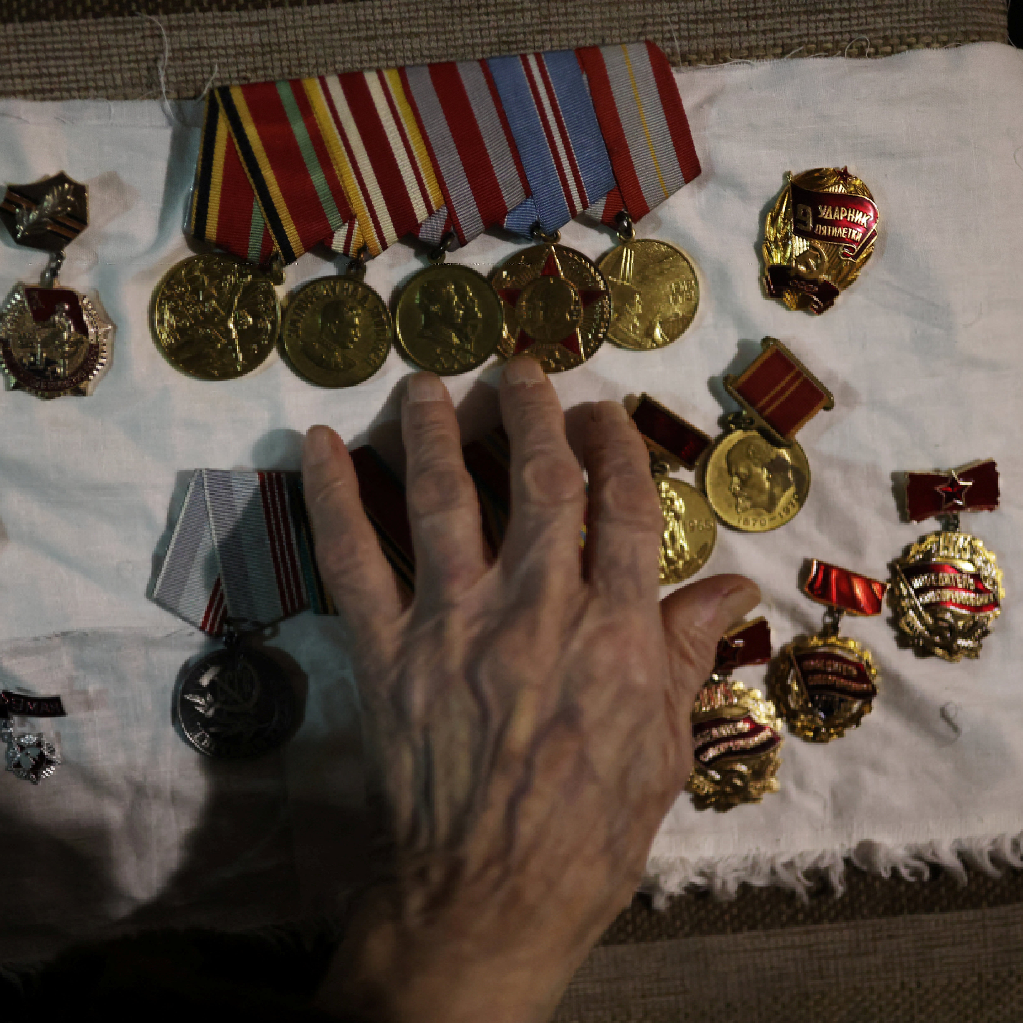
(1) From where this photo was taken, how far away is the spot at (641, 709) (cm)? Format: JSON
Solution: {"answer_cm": 25.1}
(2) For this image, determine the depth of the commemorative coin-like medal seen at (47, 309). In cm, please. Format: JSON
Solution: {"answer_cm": 27.6}
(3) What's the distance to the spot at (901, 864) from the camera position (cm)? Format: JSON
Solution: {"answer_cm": 30.6}
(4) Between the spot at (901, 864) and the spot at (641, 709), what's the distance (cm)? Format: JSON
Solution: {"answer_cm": 12.0}
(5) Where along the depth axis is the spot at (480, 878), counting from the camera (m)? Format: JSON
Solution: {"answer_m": 0.248}
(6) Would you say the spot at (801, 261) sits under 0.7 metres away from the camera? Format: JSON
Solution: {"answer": true}
